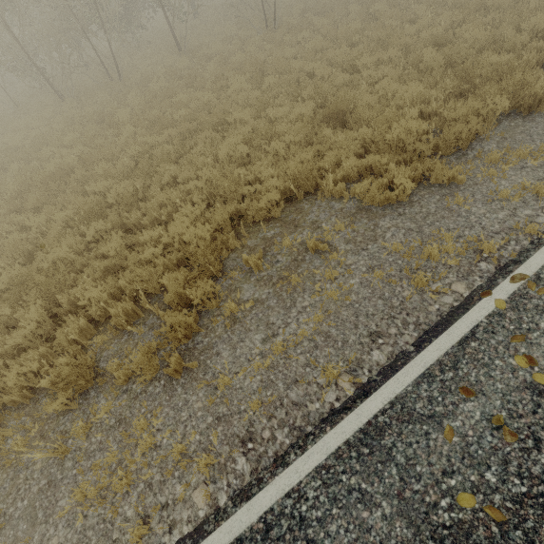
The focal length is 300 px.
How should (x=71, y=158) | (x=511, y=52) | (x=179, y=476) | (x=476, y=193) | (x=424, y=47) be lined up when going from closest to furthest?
1. (x=179, y=476)
2. (x=476, y=193)
3. (x=511, y=52)
4. (x=424, y=47)
5. (x=71, y=158)

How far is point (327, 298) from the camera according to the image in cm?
441

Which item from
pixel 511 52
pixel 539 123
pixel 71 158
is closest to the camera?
pixel 539 123

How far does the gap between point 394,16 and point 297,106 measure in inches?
261

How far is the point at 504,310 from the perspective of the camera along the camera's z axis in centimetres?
349

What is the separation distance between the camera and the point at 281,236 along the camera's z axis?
18.5 ft

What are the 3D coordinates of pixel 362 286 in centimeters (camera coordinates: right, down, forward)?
(134, 22, 442)

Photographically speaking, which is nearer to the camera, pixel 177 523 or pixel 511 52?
pixel 177 523

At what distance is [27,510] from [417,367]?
16.0 ft

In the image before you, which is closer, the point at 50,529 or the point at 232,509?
the point at 232,509

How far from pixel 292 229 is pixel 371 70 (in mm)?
6283

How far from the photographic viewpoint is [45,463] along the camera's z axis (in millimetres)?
3942

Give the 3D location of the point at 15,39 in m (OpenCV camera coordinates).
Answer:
(-11.47, -10.40, 14.25)

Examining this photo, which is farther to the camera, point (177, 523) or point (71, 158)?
point (71, 158)

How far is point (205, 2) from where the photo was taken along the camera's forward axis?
27244 millimetres

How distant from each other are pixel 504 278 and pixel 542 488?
2305 millimetres

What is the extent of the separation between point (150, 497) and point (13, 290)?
5.28 metres

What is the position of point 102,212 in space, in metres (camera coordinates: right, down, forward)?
(-4.21, -1.46, 7.71)

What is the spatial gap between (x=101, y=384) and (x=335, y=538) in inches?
144

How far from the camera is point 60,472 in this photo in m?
3.81

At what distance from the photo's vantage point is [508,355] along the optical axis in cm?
315

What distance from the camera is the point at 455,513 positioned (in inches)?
96.5

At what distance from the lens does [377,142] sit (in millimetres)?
5997
